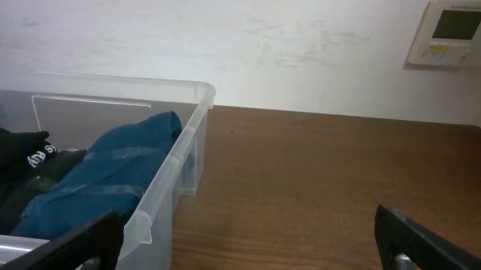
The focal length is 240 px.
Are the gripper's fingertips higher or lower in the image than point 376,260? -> higher
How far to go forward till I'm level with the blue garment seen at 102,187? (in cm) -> 13.2 centimetres
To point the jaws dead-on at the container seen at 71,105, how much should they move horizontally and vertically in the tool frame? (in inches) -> left 10.3 inches, down 1.8 inches
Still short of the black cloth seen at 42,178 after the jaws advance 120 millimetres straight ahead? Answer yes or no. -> yes
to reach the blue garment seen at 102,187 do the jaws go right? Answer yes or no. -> no
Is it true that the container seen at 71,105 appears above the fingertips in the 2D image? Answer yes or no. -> yes
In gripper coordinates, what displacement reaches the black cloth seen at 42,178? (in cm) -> left 23.7 centimetres, down 9.9 centimetres, forward 16.9 centimetres
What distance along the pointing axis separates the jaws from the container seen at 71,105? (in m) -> 0.288 metres
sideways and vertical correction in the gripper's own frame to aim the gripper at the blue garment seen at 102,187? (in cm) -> left 14.1 centimetres, down 8.3 centimetres
